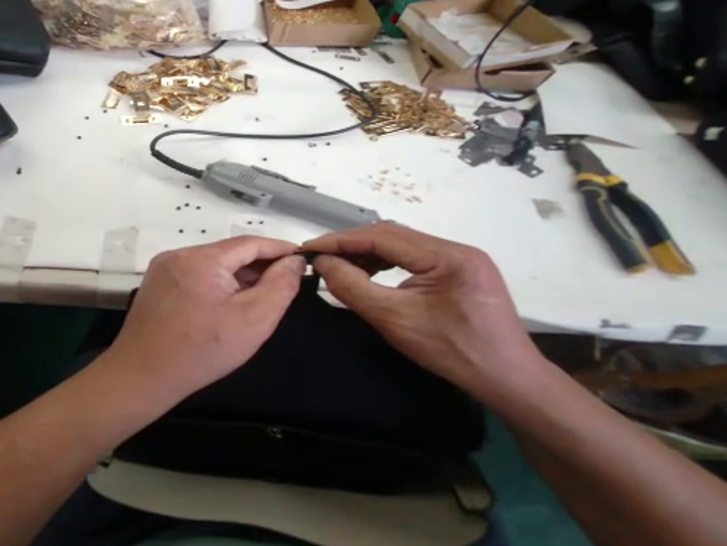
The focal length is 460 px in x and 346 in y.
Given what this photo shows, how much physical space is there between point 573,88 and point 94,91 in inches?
23.18

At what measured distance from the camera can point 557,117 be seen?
60.2 cm

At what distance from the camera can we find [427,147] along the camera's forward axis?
0.525 meters

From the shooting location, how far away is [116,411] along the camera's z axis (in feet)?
0.720

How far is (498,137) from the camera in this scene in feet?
1.838

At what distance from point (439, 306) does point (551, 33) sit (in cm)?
52.5

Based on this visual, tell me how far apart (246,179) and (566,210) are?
0.321 meters

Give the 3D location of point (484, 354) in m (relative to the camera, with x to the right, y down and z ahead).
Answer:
(0.052, 0.048, 0.279)

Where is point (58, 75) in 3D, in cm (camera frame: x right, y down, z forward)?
(-34.5, -29.7, 41.5)

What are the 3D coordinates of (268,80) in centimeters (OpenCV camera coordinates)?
(-10.0, -29.9, 50.3)

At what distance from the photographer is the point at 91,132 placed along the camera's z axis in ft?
1.307

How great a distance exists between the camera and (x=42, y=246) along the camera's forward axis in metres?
0.341

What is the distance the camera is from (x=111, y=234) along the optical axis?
1.211ft

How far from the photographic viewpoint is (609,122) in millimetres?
626

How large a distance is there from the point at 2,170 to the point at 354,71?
454mm

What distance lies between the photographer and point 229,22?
1.600 ft
